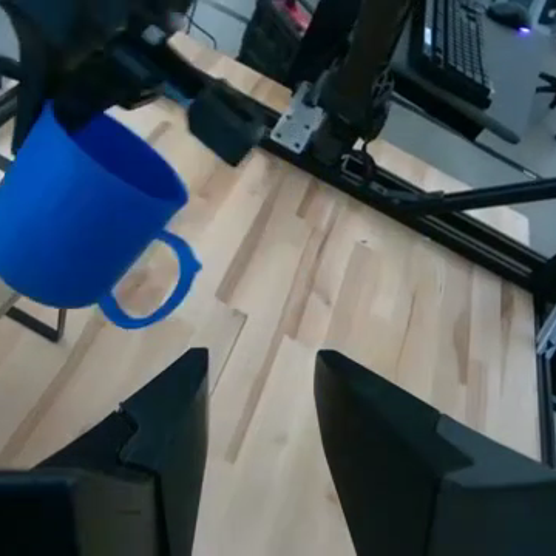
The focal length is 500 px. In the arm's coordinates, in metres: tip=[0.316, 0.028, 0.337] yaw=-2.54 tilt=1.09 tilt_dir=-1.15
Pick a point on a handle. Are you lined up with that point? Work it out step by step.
Handle: at (149, 289)
Spot straight below the gripper: below the picture
Error right in the picture ~ 0.019 m
Error up in the picture ~ 0.280 m
Picture right, in the arm's axes = (cos(yaw), sin(yaw)) = (cos(-2.54), sin(-2.54)) = (-0.824, -0.566)
Picture up, in the arm's axes = (-sin(yaw), cos(yaw)) = (0.566, -0.824)
Move = error right * picture right + error up * picture up = 0.019 * (-0.824, -0.566) + 0.280 * (0.566, -0.824) = (0.143, -0.241) m
Goal = tip + move = (0.316, 0.028) + (0.143, -0.241) = (0.459, -0.213) m
Distance to move = sqrt(0.143**2 + (-0.241)**2) = 0.280 m
Lined up (within 0.02 m)? 0.280 >= 0.02, so no
